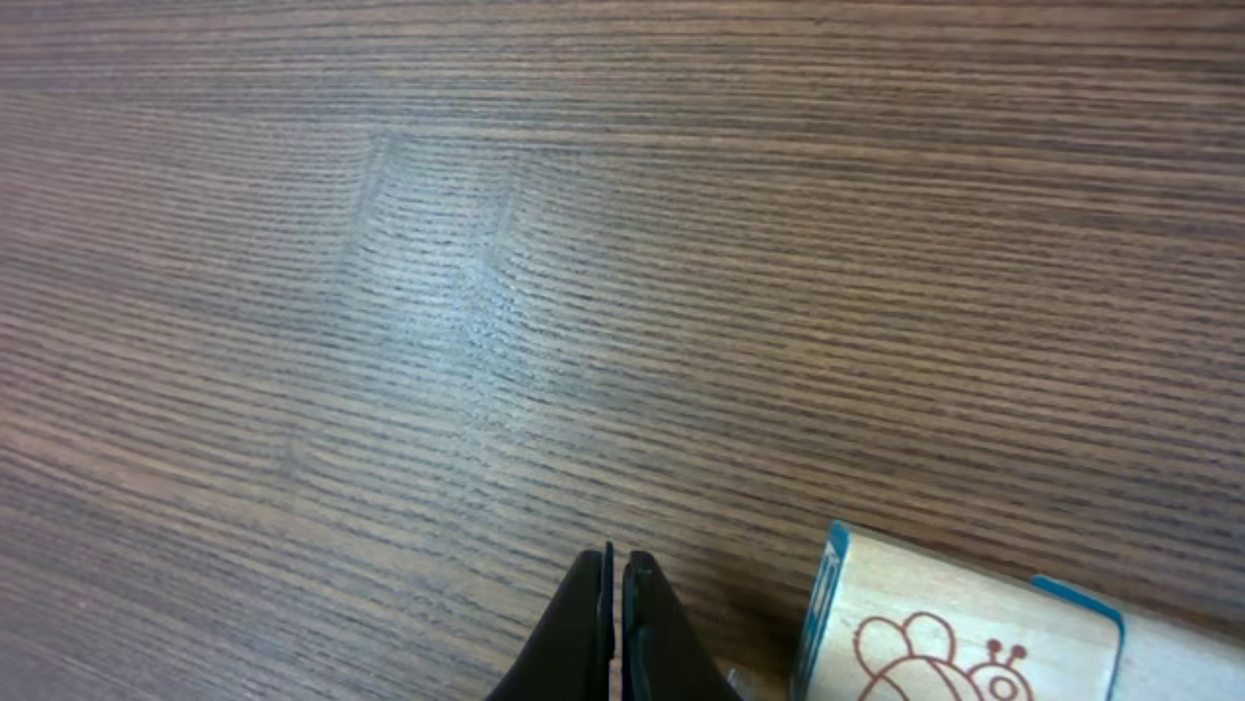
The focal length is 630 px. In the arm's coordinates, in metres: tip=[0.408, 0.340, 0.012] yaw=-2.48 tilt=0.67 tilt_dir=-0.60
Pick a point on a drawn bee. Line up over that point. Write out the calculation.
Drawn bee: pixel (905, 653)
Where the gripper would land: (642, 563)
Offset right in the picture ≈ 0.038 m
Offset up in the picture ≈ -0.006 m
Picture right, in the arm's axes = (cos(yaw), sin(yaw)) = (cos(-2.48), sin(-2.48)) = (-0.789, -0.614)
Picture up, in the arm's axes = (-sin(yaw), cos(yaw)) = (0.614, -0.789)
Move = offset right * picture right + offset up * picture up = 0.038 * (-0.789, -0.614) + (-0.006) * (0.614, -0.789) = (-0.034, -0.019) m
Goal = tip + move = (0.408, 0.340) + (-0.034, -0.019) = (0.374, 0.321) m
Length of the move = sqrt((-0.034)^2 + (-0.019)^2) = 0.039 m
Lined up before moving (within 0.02 m)? 0.039 >= 0.02, so no
